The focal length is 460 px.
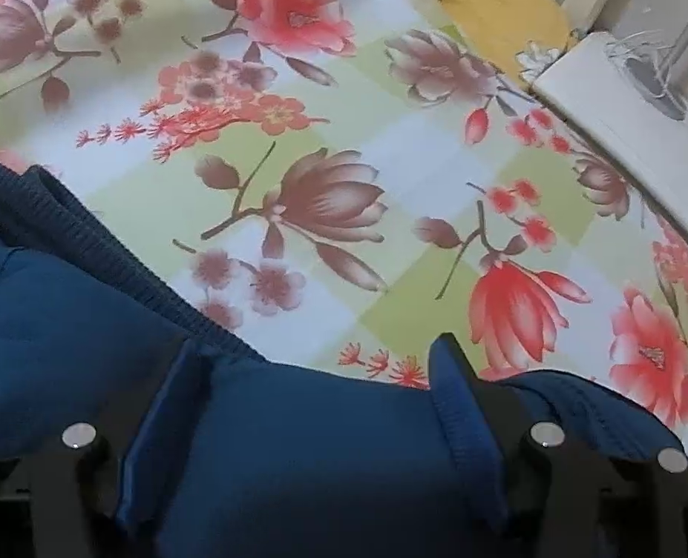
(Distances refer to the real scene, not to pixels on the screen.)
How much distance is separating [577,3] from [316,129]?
2.670 ft

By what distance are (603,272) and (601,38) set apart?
0.746m

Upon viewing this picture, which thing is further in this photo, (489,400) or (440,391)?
(440,391)

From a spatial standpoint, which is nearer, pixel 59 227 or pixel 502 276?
pixel 59 227

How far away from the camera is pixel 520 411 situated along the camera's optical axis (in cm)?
9.1

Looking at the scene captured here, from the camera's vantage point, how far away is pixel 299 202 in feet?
0.636

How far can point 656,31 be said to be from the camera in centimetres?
64.1

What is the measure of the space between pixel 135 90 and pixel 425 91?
161mm

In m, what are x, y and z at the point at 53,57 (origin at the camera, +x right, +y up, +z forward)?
(-0.146, 0.109, 0.175)

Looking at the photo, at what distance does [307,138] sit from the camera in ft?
0.693

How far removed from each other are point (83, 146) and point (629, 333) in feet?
0.929

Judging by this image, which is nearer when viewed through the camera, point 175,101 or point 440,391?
point 440,391

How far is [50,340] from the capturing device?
0.105 metres

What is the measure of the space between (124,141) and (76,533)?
0.597ft

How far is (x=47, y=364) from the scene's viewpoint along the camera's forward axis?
10.1 cm

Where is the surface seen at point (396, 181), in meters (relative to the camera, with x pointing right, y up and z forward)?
(0.025, 0.045, 0.210)

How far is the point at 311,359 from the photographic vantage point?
165mm

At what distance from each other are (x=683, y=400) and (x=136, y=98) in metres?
0.326

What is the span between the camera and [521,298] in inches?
7.71

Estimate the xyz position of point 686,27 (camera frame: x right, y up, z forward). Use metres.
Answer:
(0.653, 0.442, 0.571)

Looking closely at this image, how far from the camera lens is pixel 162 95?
0.204 m

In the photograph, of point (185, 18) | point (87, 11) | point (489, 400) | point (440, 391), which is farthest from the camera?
point (185, 18)

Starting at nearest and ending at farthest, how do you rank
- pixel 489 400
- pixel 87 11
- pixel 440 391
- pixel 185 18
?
pixel 489 400
pixel 440 391
pixel 87 11
pixel 185 18
